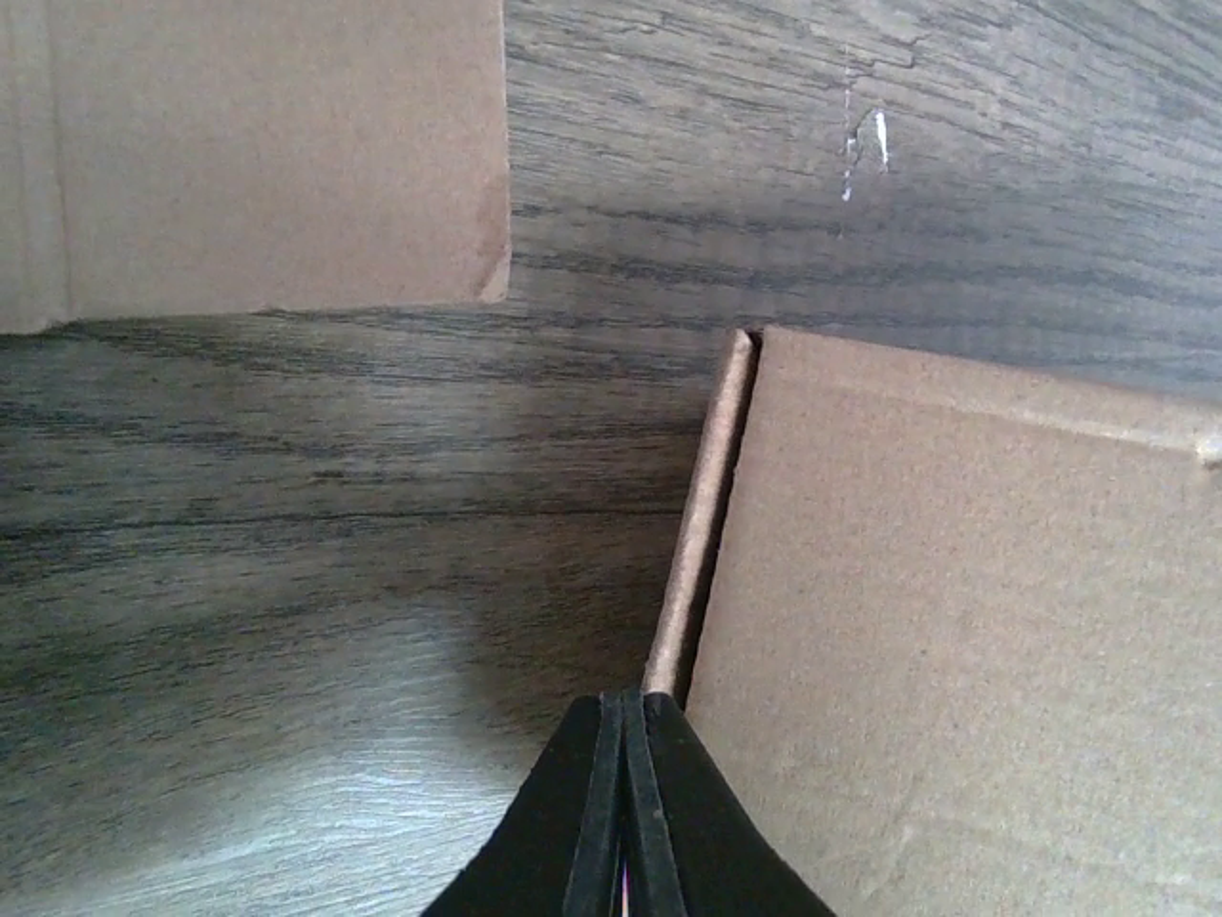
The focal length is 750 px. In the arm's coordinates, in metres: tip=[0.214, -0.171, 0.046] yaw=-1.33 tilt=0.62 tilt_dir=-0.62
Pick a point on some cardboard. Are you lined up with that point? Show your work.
Cardboard: at (957, 673)
Where the gripper would land, going straight down: (511, 655)
Gap right in the picture ~ 0.039 m
Gap up in the picture ~ 0.008 m (measured in the arm's xy plane; from this camera angle, the point appears below the landing spot)
Picture right, in the arm's axes = (cos(yaw), sin(yaw)) = (cos(-1.33), sin(-1.33)) = (0.238, -0.971)
Picture up, in the arm's axes = (-sin(yaw), cos(yaw)) = (0.971, 0.238)
Move = gap right * picture right + gap up * picture up = 0.039 * (0.238, -0.971) + 0.008 * (0.971, 0.238) = (0.017, -0.036) m
Target = tip + move = (0.214, -0.171) + (0.017, -0.036) = (0.231, -0.207) m
Distance to move = sqrt(0.017**2 + (-0.036)**2) = 0.040 m
Lined up (within 0.02 m)? 0.040 >= 0.02, so no
